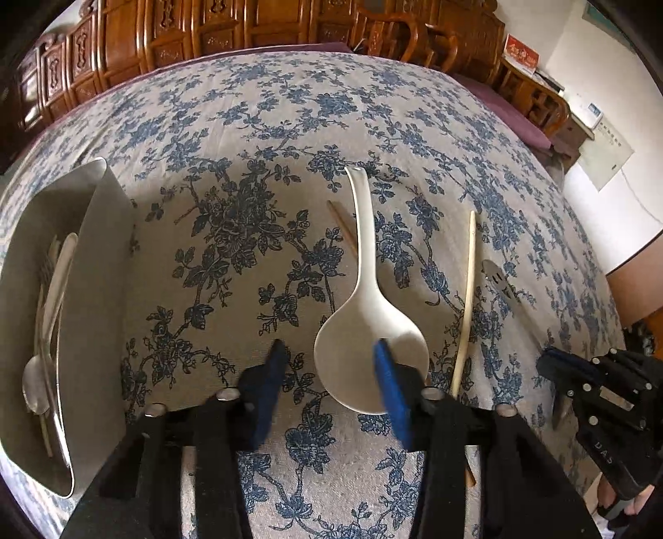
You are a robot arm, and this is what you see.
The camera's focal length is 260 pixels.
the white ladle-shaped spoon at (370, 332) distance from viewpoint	125 mm
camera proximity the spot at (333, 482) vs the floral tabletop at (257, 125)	the spot at (333, 482)
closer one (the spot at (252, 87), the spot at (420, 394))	the spot at (420, 394)
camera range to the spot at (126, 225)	135 mm
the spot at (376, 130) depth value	228 mm
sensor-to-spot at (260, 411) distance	72 mm
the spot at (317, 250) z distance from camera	157 mm
